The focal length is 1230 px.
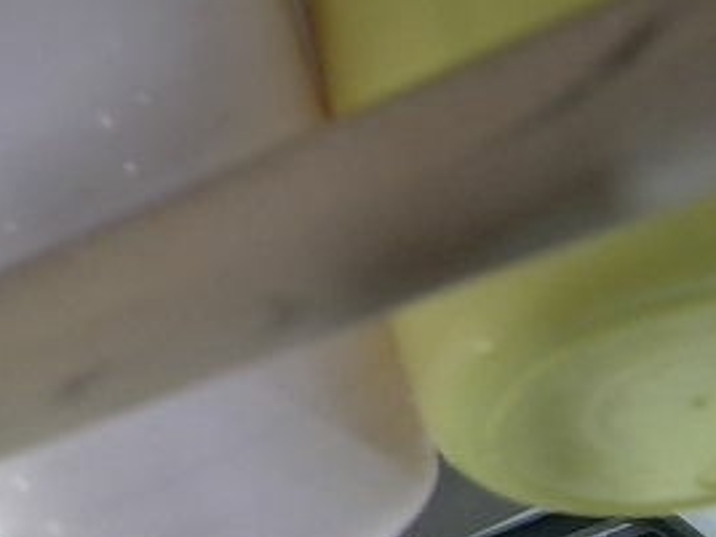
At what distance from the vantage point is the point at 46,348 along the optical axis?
0.269 ft

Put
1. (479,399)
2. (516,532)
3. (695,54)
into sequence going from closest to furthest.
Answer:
(695,54), (479,399), (516,532)

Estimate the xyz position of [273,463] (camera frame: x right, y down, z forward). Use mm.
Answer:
(-9, 21, 133)

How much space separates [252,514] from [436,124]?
72mm

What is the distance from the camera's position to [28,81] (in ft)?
0.423

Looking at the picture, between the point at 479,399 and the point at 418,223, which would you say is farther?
the point at 479,399

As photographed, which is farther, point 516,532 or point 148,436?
point 516,532

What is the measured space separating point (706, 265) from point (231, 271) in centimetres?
5.2

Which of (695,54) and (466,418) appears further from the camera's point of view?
(466,418)

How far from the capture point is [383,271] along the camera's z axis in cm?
7.6

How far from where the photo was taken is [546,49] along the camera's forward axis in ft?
0.239

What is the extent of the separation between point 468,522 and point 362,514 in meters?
0.478

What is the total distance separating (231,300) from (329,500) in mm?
65

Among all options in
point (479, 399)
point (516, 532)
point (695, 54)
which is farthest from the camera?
point (516, 532)

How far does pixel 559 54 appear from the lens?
7.2 centimetres

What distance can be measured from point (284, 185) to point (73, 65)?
0.060m

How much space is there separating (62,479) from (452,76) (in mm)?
77

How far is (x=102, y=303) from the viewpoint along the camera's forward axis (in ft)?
0.265

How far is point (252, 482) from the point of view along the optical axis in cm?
13.3

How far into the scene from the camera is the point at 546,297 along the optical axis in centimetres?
11.7

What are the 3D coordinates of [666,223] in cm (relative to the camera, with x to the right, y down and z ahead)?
(2.7, -0.4, 11.3)

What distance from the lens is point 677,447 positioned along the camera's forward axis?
0.444 ft

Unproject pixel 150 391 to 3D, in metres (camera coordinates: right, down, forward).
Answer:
(-0.014, 0.008, 0.083)
